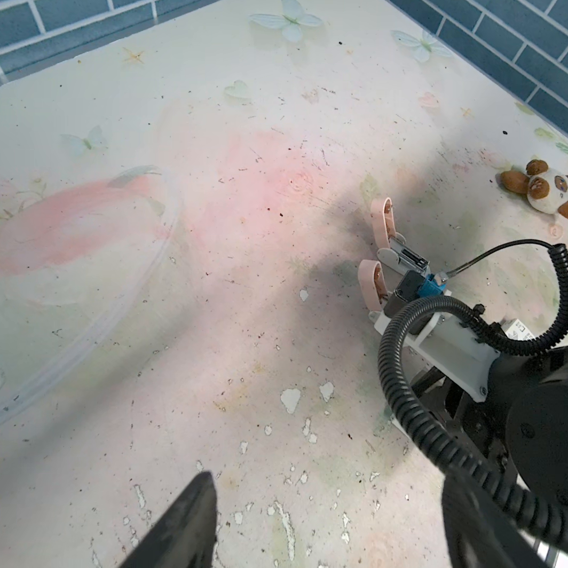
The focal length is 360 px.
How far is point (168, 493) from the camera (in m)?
0.282
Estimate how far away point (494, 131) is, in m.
0.576
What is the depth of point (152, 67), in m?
0.466
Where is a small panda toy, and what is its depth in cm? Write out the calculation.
Position in the image: (550, 188)
Edge pixels: (533, 206), (551, 170)
Span in pixels = √((551 − 533)² + (206 − 170)²) = 40 px
Physical span ≈ 5.3 cm
Distance = focal length × physical span ÷ span in pixels = 360 × 5.3 ÷ 40 = 47.7 cm
